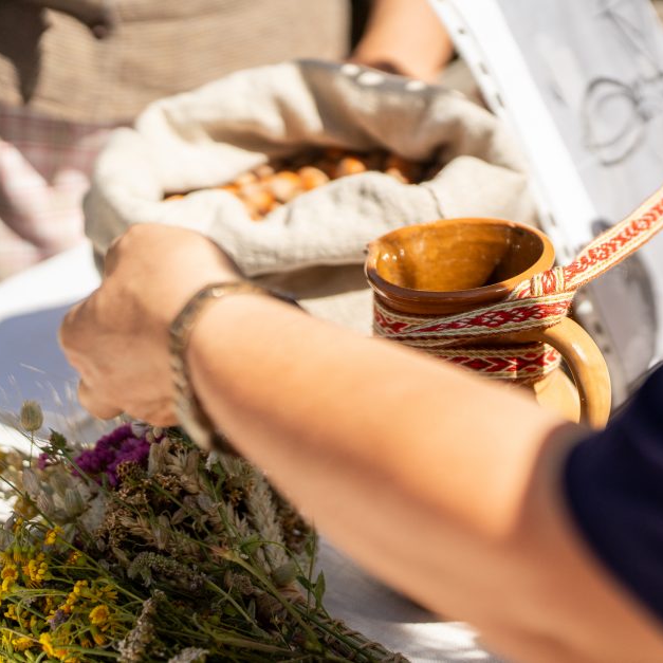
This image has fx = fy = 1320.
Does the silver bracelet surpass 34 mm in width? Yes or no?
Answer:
Yes.
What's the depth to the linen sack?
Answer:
~812 mm.
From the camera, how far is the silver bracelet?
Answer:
~512 mm.
